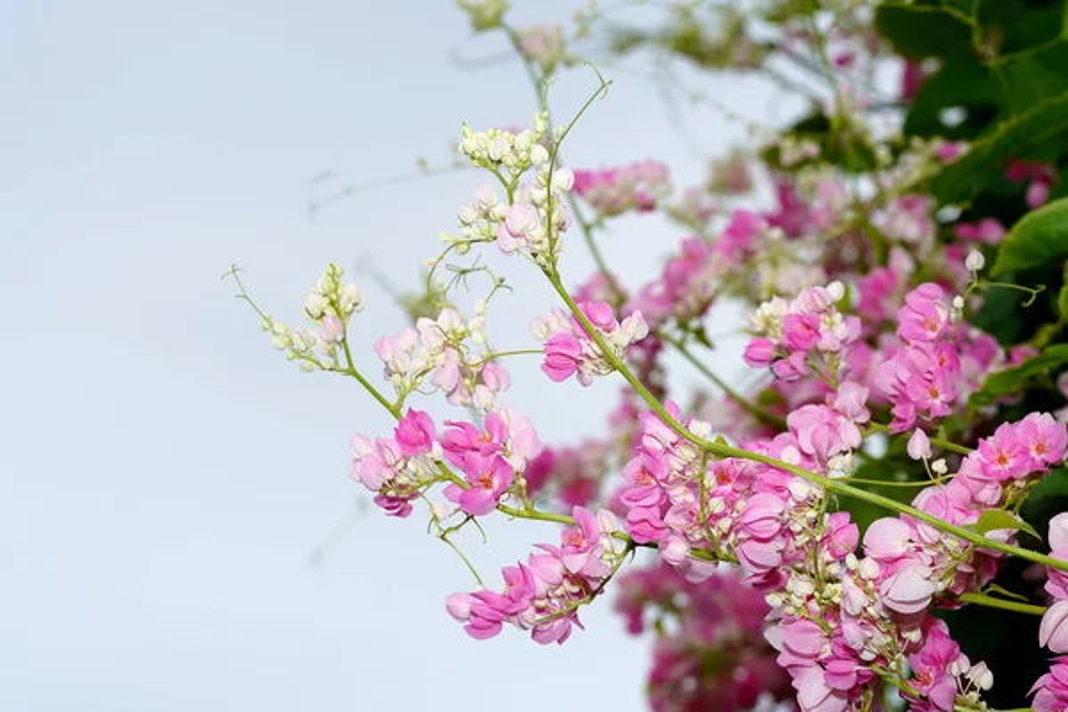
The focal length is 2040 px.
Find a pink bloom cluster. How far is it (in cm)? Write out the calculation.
Position in the image: (454, 447)
Edge pixels: (351, 472), (540, 449)
Apparent span = √((540 − 351)² + (472 − 449)²) = 190 px
Real span ≈ 4.6 cm
Depth = focal length × real span / apparent span = 2040 × 4.6 / 190 = 49.4 cm
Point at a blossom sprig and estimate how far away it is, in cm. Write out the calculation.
Position in the image: (549, 584)
Edge pixels: (469, 634), (618, 540)
Apparent span = √((618 − 469)² + (634 − 540)²) = 176 px
Real span ≈ 4.3 cm
Depth = focal length × real span / apparent span = 2040 × 4.3 / 176 = 49.8 cm
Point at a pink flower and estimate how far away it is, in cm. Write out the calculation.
Position in the image: (823, 431)
Edge pixels: (787, 420), (860, 442)
Apparent span = √((860 − 787)² + (442 − 420)²) = 76 px
Real span ≈ 1.9 cm
Depth = focal length × real span / apparent span = 2040 × 1.9 / 76 = 51.0 cm
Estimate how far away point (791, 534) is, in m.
0.492
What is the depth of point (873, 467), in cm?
67.3
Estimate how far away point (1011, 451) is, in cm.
50.2
